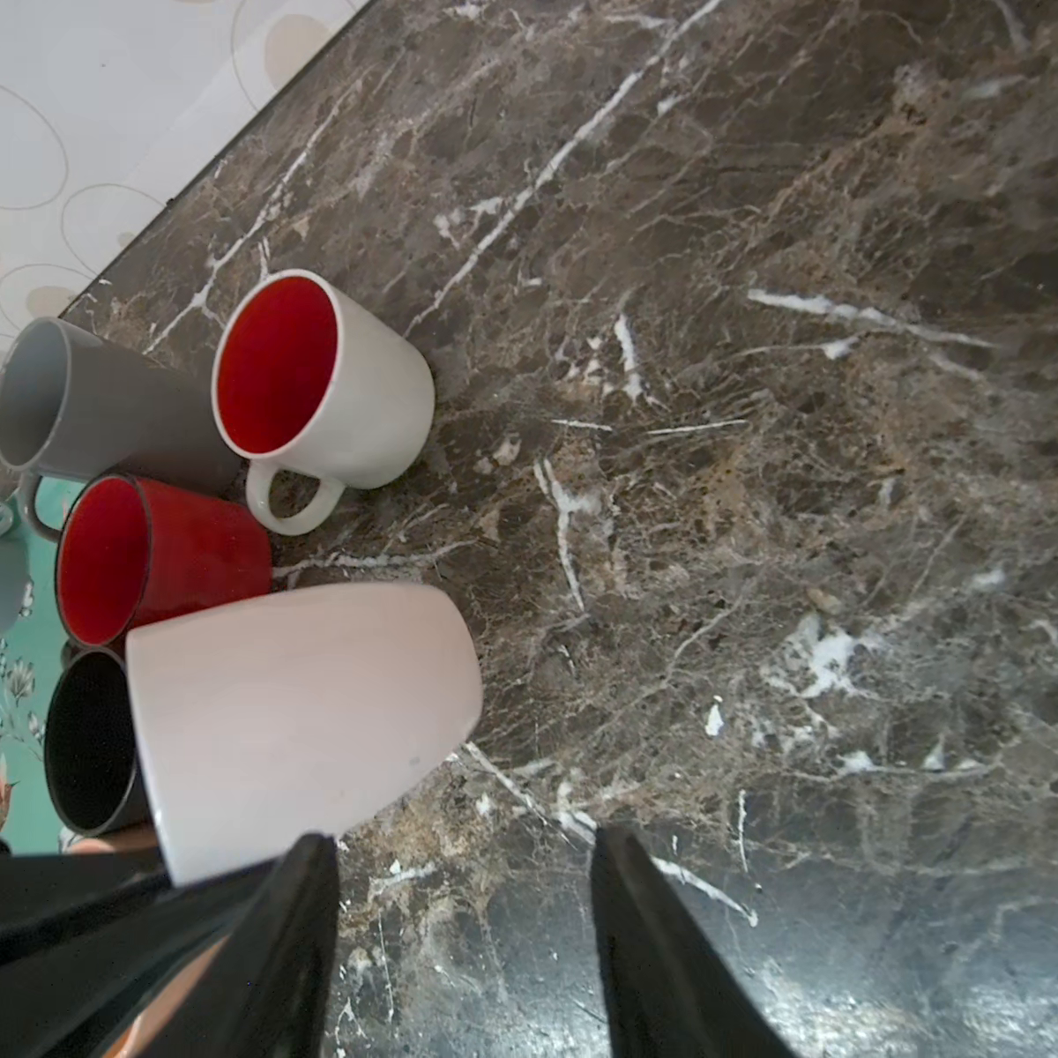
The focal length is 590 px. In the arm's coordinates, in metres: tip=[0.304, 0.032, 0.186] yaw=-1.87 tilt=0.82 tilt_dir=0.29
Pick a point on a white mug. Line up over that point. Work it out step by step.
White mug: pixel (345, 402)
Spot straight below the gripper: (677, 725)
Gap right in the picture ≈ -0.117 m
Gap up in the picture ≈ 0.129 m
Picture right, in the arm's axes = (cos(yaw), sin(yaw)) = (cos(-1.87), sin(-1.87)) = (-0.295, -0.956)
Picture up, in the arm's axes = (-sin(yaw), cos(yaw)) = (0.956, -0.295)
Move = gap right * picture right + gap up * picture up = -0.117 * (-0.295, -0.956) + 0.129 * (0.956, -0.295) = (0.158, 0.074) m
Target = tip + move = (0.304, 0.032) + (0.158, 0.074) = (0.462, 0.106) m
Distance to move = sqrt(0.158^2 + 0.074^2) = 0.174 m
Lined up already (within 0.02 m)? 0.174 >= 0.02, so no
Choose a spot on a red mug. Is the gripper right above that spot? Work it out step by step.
Red mug: pixel (162, 553)
Spot straight below the gripper: (677, 725)
Gap right in the picture ≈ -0.228 m
Gap up in the picture ≈ 0.074 m
Picture right, in the arm's axes = (cos(yaw), sin(yaw)) = (cos(-1.87), sin(-1.87)) = (-0.295, -0.956)
Picture up, in the arm's axes = (-sin(yaw), cos(yaw)) = (0.956, -0.295)
Move = gap right * picture right + gap up * picture up = -0.228 * (-0.295, -0.956) + 0.074 * (0.956, -0.295) = (0.138, 0.196) m
Target = tip + move = (0.304, 0.032) + (0.138, 0.196) = (0.442, 0.228) m
Distance to move = sqrt(0.138^2 + 0.196^2) = 0.240 m
Lined up (within 0.02 m)? 0.240 >= 0.02, so no
